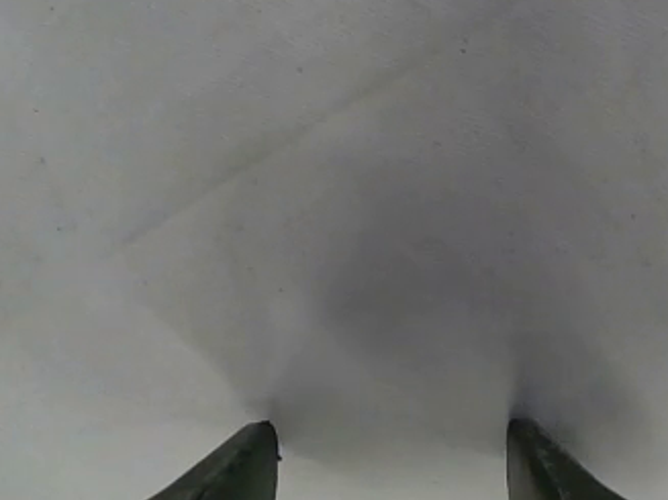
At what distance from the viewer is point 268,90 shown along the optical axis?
11.9cm

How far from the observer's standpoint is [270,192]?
5.05 inches

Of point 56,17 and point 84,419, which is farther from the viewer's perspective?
point 84,419

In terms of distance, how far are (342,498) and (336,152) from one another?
78mm

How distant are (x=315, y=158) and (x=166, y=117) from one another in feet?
0.08

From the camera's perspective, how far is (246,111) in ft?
0.40

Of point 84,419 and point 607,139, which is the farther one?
point 84,419

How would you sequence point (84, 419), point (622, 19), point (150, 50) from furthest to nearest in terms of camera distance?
point (84, 419) → point (150, 50) → point (622, 19)

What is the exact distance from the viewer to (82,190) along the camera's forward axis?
0.455 feet

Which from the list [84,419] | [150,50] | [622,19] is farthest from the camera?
[84,419]

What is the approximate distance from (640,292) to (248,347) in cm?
7.0

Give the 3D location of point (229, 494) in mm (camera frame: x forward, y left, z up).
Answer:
(112, 14, -34)

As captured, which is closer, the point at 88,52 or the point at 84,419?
the point at 88,52

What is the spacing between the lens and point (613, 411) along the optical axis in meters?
0.13

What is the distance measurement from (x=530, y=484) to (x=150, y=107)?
0.08 metres

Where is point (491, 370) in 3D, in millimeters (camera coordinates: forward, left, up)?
(134, -27, -21)

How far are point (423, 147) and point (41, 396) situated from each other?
0.332ft

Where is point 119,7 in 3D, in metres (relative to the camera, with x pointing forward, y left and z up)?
(0.119, 0.030, 0.034)

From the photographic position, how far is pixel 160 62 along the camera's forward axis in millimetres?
122

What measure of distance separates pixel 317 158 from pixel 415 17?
26 mm

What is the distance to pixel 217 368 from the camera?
15.2 centimetres

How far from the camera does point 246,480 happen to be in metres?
0.12

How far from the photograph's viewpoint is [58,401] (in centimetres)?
17.0
